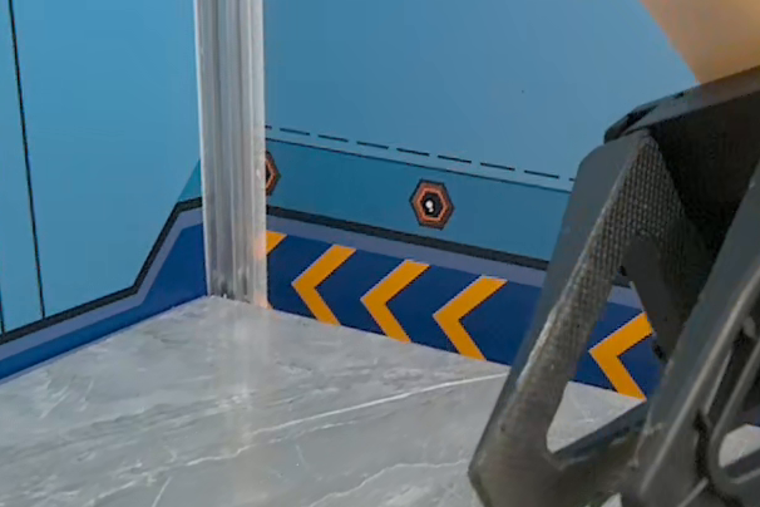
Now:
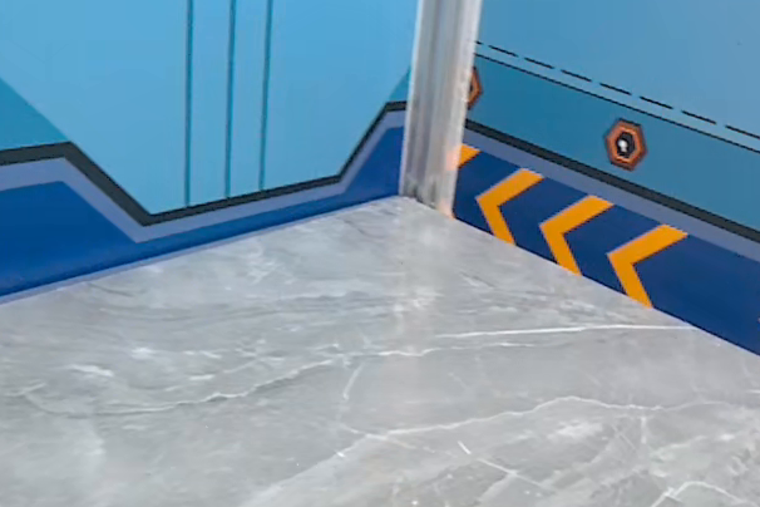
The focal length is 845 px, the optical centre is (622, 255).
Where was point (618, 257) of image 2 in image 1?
[444, 316]
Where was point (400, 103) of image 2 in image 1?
[194, 200]
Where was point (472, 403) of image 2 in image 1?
[292, 494]
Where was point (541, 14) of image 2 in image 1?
[324, 89]
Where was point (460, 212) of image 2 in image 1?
[276, 300]
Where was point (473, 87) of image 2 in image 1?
[269, 172]
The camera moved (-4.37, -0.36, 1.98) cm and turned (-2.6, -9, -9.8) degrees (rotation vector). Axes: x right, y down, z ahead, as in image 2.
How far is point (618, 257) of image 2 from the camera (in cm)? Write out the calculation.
Same point in image 1: (444, 316)
Lens distortion: small
With the camera's turn undone = (444, 316) rotated by (2.6, 9, 9.8) degrees = (575, 258)
Shift in x = 575 - 618 = -43 px
Pixels from centre = 575 - 622 = -47 px
Depth = (focal length * move right - pixels from centre * move ahead) / shift = (845 * (-4.37) - (-47) * 1.98) / (-43) = (-3692.65 - (-93.06)) / (-43) = -3599.59 / (-43) = 83.7 cm
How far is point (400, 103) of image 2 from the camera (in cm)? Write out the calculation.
Same point in image 1: (194, 200)
Lens distortion: small, but non-square pixels can throw off triangulation
Depth: about 86.7 cm
